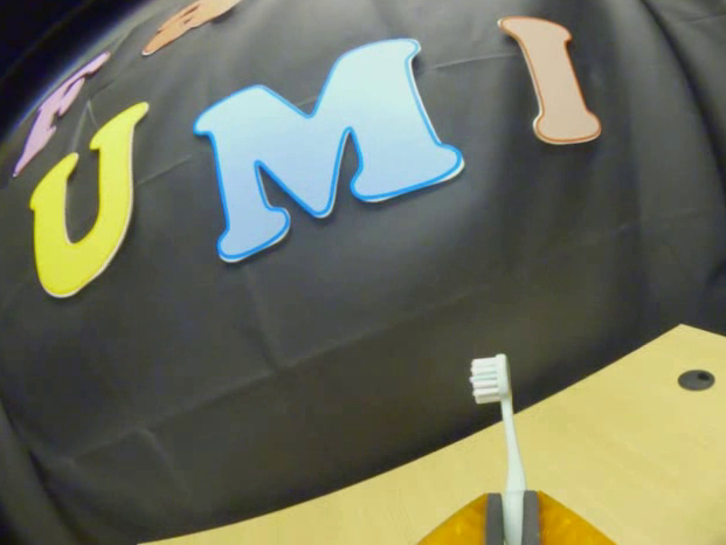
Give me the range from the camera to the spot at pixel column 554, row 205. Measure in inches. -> 21.6in.
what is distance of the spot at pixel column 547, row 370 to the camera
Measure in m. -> 0.542m.
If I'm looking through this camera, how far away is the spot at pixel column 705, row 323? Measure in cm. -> 53.0cm.
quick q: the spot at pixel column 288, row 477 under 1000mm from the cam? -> Yes.
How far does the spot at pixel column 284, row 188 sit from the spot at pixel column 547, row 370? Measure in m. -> 0.557m.
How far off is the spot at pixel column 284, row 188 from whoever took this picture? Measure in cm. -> 58.5cm.
